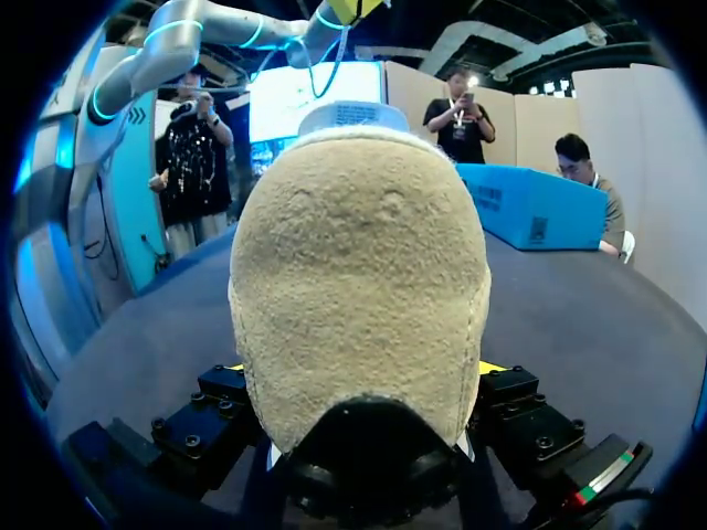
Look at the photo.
Question: Which is the closer of the two, the point at x=506, y=223 or the point at x=494, y=316?
Answer: The point at x=494, y=316, I think.

Question: Which is at less depth: the point at x=509, y=187 or the point at x=271, y=328?
Answer: The point at x=271, y=328, it seems.

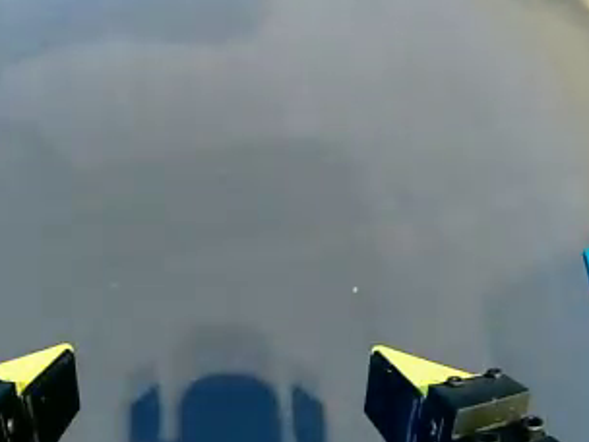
Question: Which is the closer of the two, the point at x=252, y=239 or the point at x=192, y=382?
Answer: The point at x=192, y=382, I think.

Question: Which is at less depth: the point at x=138, y=30 or the point at x=309, y=297?
Answer: The point at x=309, y=297, it seems.

